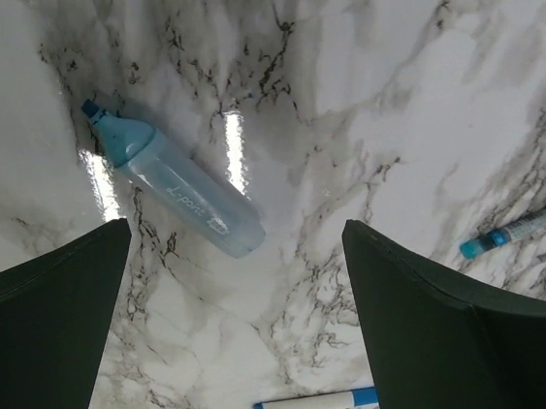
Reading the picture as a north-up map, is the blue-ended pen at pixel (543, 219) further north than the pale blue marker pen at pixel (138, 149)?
no

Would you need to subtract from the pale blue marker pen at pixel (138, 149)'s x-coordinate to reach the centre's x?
no

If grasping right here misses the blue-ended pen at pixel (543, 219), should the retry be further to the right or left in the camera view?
right

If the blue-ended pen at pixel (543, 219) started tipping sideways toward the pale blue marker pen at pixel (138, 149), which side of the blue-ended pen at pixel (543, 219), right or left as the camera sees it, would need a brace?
left

